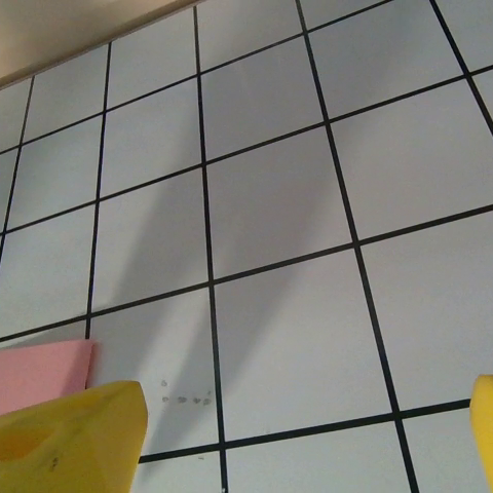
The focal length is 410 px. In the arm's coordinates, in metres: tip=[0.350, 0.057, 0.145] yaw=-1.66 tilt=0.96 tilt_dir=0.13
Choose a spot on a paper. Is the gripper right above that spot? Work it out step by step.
Paper: pixel (35, 374)
Spot straight below the gripper: (382, 427)
Offset right in the image ≈ -0.241 m
Offset up in the image ≈ 0.041 m
Image right, in the arm's axes = (cos(yaw), sin(yaw)) = (cos(-1.66), sin(-1.66)) = (-0.089, -0.996)
Image up, in the arm's axes = (-sin(yaw), cos(yaw)) = (0.996, -0.089)
Move = offset right × image right + offset up × image up = -0.241 × (-0.089, -0.996) + 0.041 × (0.996, -0.089) = (0.062, 0.236) m
New position = tip + move = (0.350, 0.057) + (0.062, 0.236) = (0.412, 0.293) m
Distance to move = √(0.062² + 0.236²) = 0.244 m
Lined up (within 0.02 m)? 0.244 ≥ 0.02, so no
